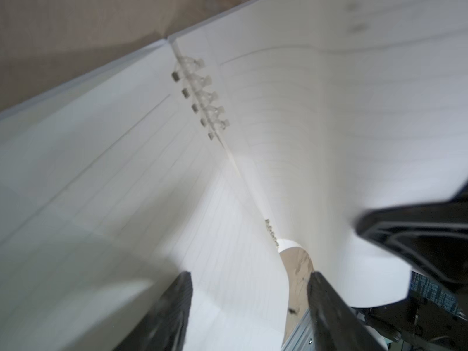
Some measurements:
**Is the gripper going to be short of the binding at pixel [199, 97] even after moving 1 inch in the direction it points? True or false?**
true

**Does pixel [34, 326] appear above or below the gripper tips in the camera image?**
below

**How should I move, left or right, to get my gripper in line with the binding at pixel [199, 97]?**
left

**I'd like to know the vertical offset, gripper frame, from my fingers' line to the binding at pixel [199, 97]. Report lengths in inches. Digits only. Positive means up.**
2.8

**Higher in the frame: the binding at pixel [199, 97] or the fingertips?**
the binding at pixel [199, 97]

